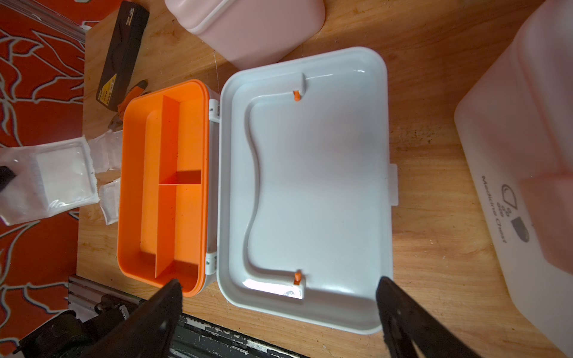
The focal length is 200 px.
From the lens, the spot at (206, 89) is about 21.8 centimetres away.
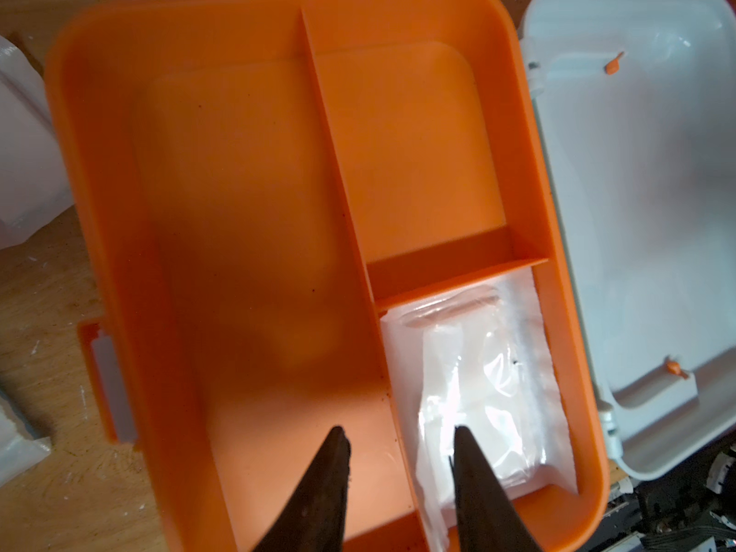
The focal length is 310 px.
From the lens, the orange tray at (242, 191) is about 12.9 centimetres away.
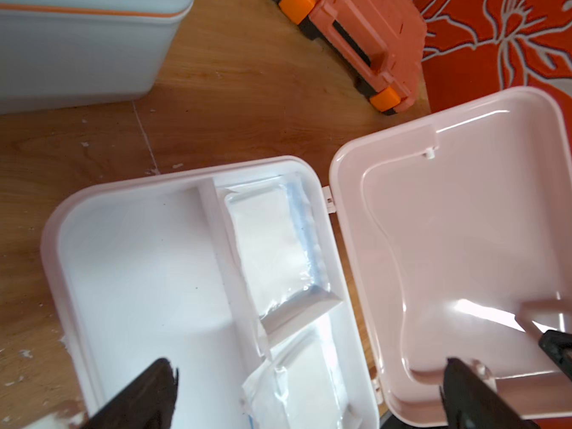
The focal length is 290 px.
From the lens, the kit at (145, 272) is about 16.3 centimetres away.
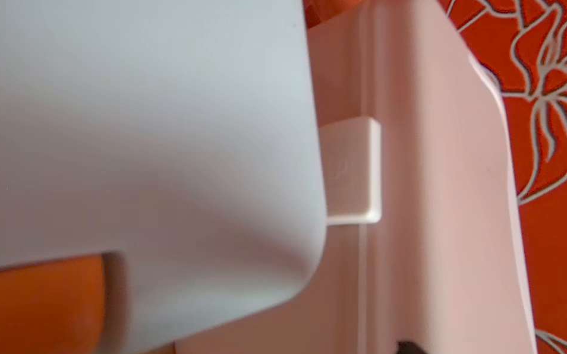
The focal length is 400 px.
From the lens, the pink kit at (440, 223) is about 18.7 centimetres away.
